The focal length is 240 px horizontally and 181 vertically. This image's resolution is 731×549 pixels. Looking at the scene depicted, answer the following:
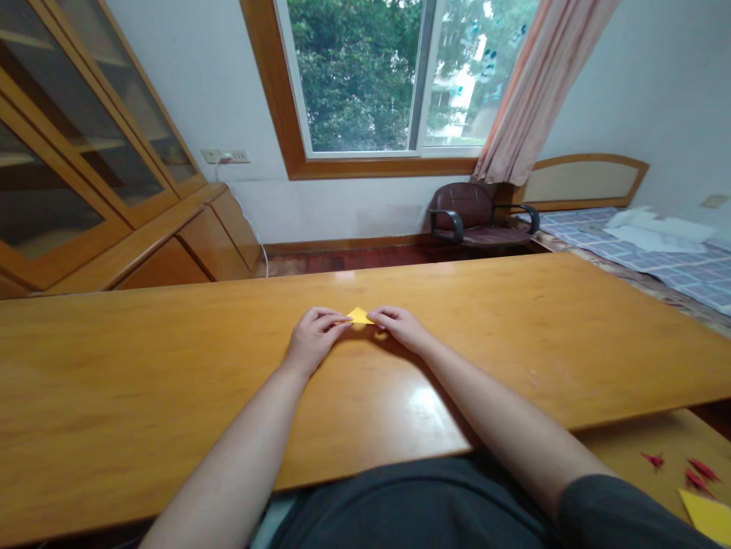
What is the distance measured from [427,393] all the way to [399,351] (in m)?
0.098

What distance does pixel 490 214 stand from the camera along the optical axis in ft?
5.722

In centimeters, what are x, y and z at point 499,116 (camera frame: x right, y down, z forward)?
(79.7, -124.1, 137.8)

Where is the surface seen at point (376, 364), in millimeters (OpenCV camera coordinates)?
(19, 212, 422)

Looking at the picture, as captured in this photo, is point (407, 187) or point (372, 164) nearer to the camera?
point (372, 164)

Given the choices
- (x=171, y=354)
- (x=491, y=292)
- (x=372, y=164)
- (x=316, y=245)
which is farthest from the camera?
(x=316, y=245)

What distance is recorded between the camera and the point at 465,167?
1628 millimetres

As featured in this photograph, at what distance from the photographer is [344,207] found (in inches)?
69.98

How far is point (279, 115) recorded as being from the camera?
4.211ft

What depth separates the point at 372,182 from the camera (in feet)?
5.486

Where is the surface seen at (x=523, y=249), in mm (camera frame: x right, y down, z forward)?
(1238, -261, 1816)

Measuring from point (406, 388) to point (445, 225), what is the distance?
1.371 m

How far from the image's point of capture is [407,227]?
1976mm

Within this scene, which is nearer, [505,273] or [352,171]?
[505,273]

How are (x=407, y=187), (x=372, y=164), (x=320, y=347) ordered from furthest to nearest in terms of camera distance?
(x=407, y=187), (x=372, y=164), (x=320, y=347)

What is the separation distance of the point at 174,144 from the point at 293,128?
2.058 ft

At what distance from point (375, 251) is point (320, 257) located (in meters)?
0.460

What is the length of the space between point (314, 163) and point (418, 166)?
69.3 cm

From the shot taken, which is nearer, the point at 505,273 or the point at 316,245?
the point at 505,273

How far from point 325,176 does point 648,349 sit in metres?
1.733

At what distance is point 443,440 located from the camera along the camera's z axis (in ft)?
1.082

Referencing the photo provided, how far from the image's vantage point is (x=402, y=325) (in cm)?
41.1

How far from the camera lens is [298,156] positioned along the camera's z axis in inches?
57.27
